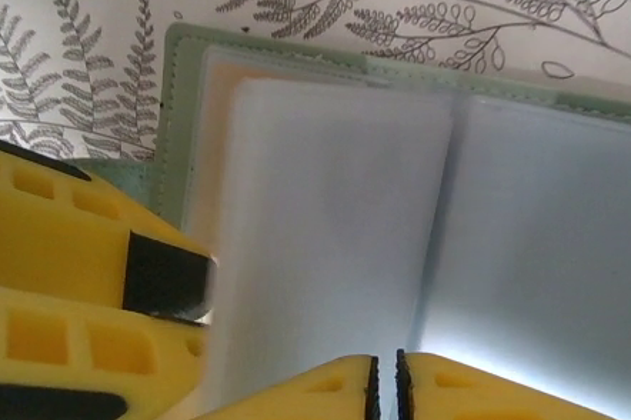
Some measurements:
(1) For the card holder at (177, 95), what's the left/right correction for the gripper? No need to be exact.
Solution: 6 centimetres to the left.
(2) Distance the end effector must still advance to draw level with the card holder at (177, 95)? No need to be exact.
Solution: About 8 centimetres.
